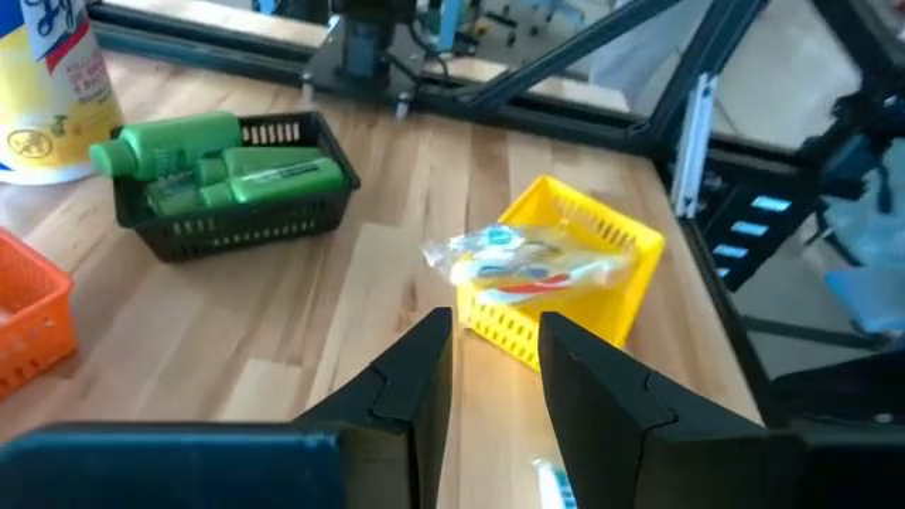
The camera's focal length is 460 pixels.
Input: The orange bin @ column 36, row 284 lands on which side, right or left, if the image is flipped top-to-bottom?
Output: Left
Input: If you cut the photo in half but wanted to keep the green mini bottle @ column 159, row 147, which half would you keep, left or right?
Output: Left
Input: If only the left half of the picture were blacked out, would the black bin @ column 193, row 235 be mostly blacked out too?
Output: Yes
